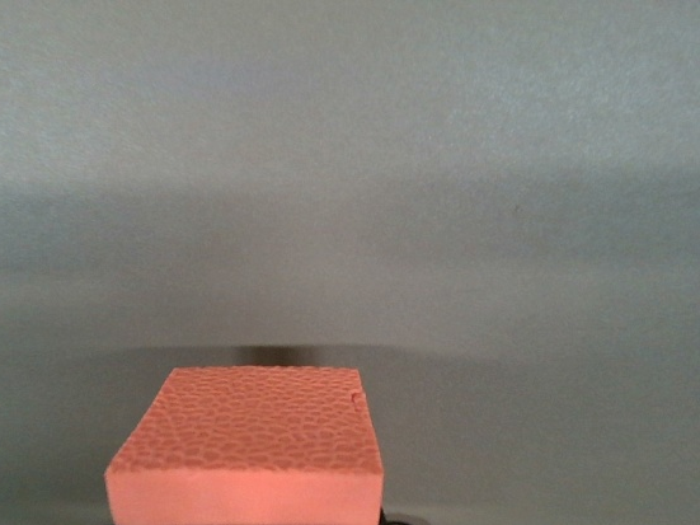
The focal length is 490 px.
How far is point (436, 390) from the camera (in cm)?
19.8
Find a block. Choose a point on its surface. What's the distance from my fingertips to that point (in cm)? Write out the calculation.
Where the fingertips would meet: pixel (264, 486), depth ≈ 16.4 cm
Block: pixel (249, 445), depth ≈ 11.6 cm
Forward = object depth − fingertip depth = 11.6 − 16.4 = -4.8 cm
Right of the fingertips ≈ 0.0 cm
Down from the fingertips ≈ -2.7 cm
Distance = √(forward² + right² + down²) = √((-4.8)² + 0.0² + (-2.7)²) = 5.5 cm
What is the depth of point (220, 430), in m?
0.123
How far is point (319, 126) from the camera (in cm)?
16.9
